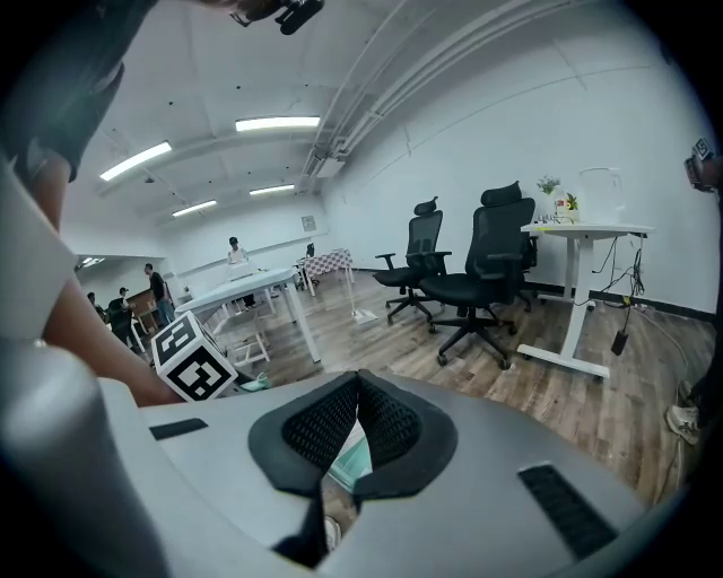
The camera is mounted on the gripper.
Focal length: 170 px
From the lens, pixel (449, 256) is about 95 in away.
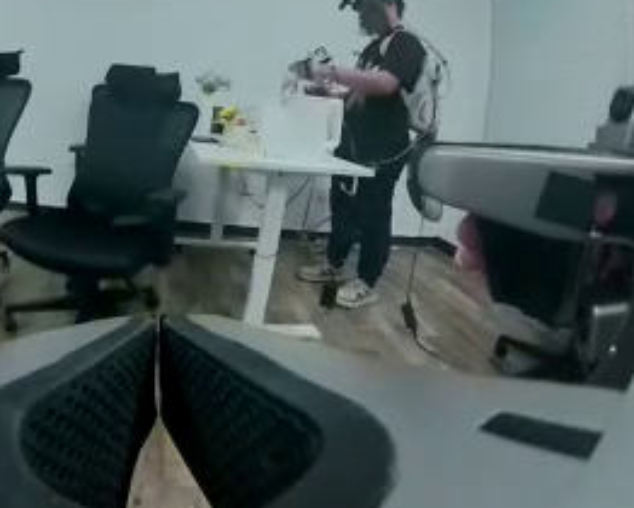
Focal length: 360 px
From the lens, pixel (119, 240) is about 43 in away.
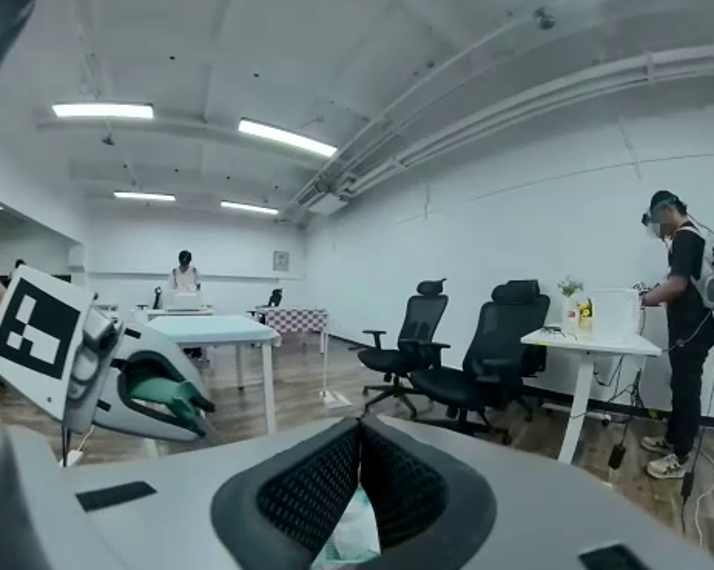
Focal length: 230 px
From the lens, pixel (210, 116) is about 107 in away.
